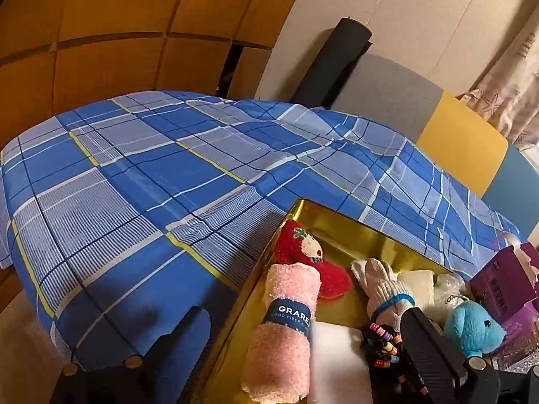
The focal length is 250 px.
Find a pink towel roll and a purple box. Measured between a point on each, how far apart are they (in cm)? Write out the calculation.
Pink towel roll: at (275, 374), depth ≈ 15.1 cm
Purple box: at (502, 287), depth ≈ 25.1 cm
Difference across the image ≈ 28.0 cm
Depth difference = 25.1 - 15.1 = 10.0 cm
Straight-line distance = √(difference across the image² + depth difference²) = √(28.0² + 10.0²) = 29.7 cm
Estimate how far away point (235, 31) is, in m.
0.79
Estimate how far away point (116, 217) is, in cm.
22.9
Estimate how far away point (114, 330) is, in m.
0.15
